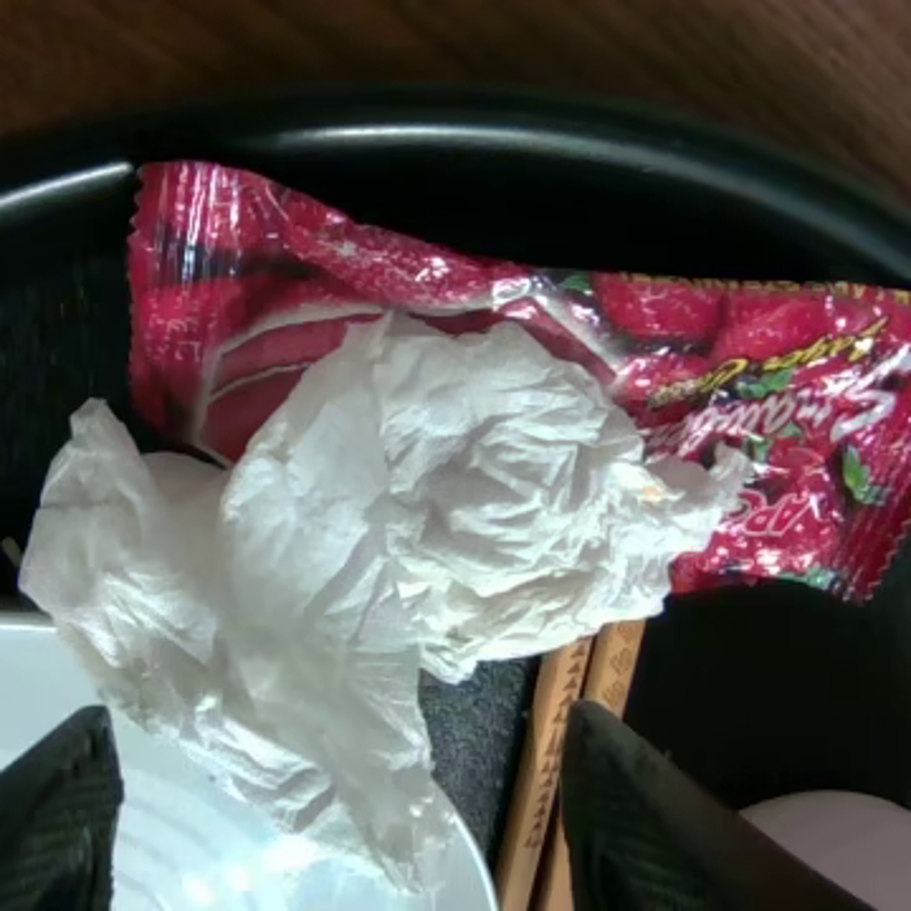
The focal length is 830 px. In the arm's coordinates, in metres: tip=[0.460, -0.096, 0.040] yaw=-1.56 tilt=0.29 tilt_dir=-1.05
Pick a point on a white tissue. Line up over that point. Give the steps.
White tissue: pixel (441, 522)
Going straight down, the gripper lands at: (337, 747)
Gap right in the picture: about 0.019 m
Gap up in the picture: about 0.019 m
Picture right, in the arm's axes = (cos(yaw), sin(yaw)) = (cos(-1.56), sin(-1.56)) = (0.011, -1.000)
Picture up, in the arm's axes = (-sin(yaw), cos(yaw)) = (1.000, 0.011)
Move = gap right * picture right + gap up * picture up = 0.019 * (0.011, -1.000) + 0.019 * (1.000, 0.011) = (0.019, -0.019) m
Target = tip + move = (0.460, -0.096) + (0.019, -0.019) = (0.479, -0.115) m
Distance to move = sqrt(0.019^2 + (-0.019)^2) = 0.027 m
Lined up before moving (within 0.02 m)? 0.027 >= 0.02, so no
